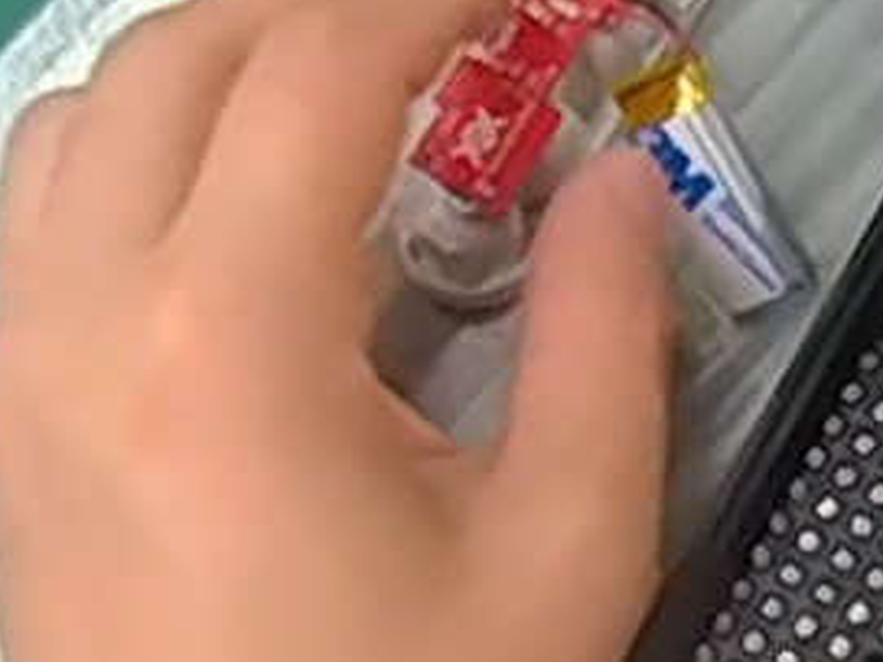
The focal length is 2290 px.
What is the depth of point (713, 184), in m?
0.294
